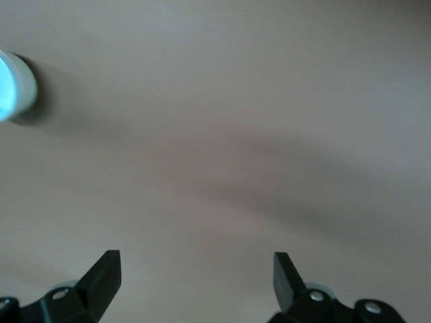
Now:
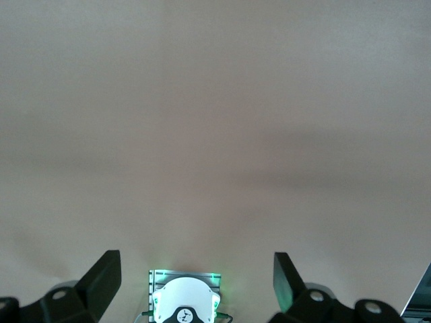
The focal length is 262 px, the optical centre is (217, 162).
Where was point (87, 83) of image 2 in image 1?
[207, 168]
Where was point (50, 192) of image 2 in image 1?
[123, 258]
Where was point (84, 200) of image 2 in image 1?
[156, 276]
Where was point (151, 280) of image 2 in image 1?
out of view
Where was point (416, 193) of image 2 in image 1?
out of view
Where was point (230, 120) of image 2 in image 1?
[345, 241]
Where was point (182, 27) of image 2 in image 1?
[331, 141]
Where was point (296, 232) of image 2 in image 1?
out of view
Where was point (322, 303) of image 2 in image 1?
on the gripper
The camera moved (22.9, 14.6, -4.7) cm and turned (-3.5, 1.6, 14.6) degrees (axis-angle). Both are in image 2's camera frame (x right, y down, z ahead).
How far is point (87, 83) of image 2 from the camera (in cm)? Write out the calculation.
In image 1: (207, 168)
Lens distortion: small
Corrected for the turn = (207, 168) rotated by (3.5, -1.6, -14.6) degrees = (200, 155)
Shift in x = 200 - 87 = 113 px
Pixels from centre = 200 - 217 = -17 px
Depth = (focal length * move right - pixels from centre * move ahead) / shift = (262 * 22.9 - (-17) * (-4.7)) / 113 = (5999.8 - 79.9) / 113 = 5919.9 / 113 = 52.4 cm
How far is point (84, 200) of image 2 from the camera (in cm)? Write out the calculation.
In image 1: (156, 276)
Lens distortion: small
Corrected for the turn = (156, 276) rotated by (3.5, -1.6, -14.6) degrees = (178, 270)
Shift in x = 178 - 84 = 94 px
Pixels from centre = 178 - 217 = -39 px
Depth = (focal length * move right - pixels from centre * move ahead) / shift = (262 * 22.9 - (-39) * (-4.7)) / 94 = (5999.8 - 183.3) / 94 = 5816.5 / 94 = 61.9 cm
